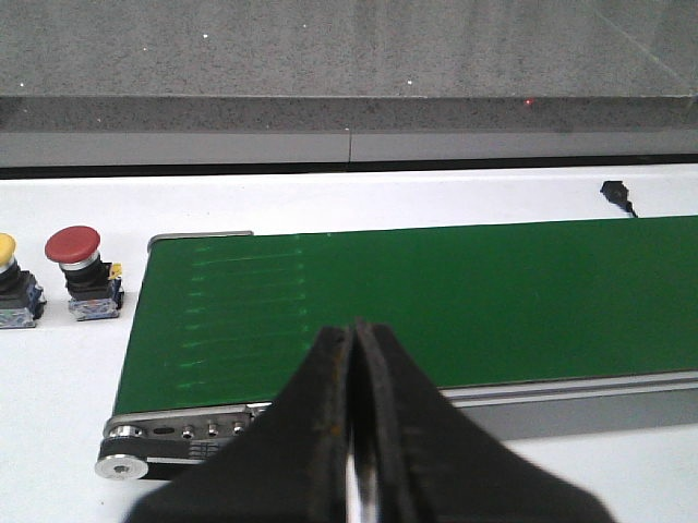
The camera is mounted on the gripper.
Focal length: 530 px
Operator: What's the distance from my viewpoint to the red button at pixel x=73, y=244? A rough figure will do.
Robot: Around 401 mm
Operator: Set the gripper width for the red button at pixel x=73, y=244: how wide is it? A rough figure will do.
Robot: Around 38 mm
